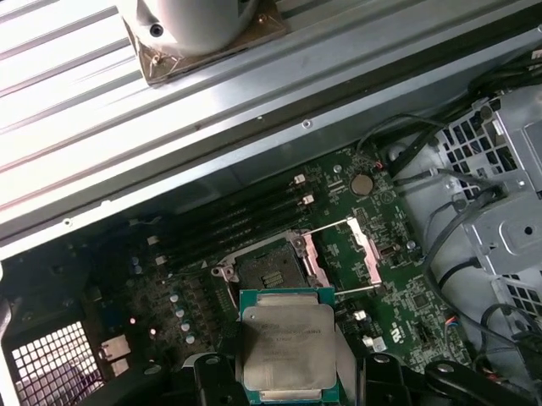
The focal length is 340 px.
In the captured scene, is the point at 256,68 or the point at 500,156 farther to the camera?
the point at 256,68

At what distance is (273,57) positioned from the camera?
36.0 centimetres

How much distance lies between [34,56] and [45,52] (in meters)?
0.013

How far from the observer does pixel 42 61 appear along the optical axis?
0.370 meters

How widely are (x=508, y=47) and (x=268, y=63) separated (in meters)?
0.232

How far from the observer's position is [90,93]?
0.365 m

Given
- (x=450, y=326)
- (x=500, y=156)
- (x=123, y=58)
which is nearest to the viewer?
(x=500, y=156)

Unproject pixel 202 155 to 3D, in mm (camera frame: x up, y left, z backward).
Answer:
(27, 35, -179)

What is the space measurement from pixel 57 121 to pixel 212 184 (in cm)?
22.4

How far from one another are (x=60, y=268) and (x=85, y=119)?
0.189 m

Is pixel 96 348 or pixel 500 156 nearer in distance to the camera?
pixel 500 156

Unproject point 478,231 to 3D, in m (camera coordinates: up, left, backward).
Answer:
(-0.018, -0.150, -0.239)

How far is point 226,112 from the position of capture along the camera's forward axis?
0.357 meters

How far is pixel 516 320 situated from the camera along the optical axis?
1.071 ft

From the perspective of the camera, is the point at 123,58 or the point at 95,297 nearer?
the point at 95,297

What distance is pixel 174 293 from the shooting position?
31.4 centimetres

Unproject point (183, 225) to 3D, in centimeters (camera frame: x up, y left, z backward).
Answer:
(-1.8, 8.3, -32.5)

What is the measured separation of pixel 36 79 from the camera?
1.208 feet

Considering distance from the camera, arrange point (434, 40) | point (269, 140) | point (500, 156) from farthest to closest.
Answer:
point (434, 40)
point (500, 156)
point (269, 140)

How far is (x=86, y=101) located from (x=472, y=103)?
0.380 m

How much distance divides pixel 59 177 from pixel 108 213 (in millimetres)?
228

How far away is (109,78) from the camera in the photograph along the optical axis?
0.366 m

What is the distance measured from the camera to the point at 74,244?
260 mm
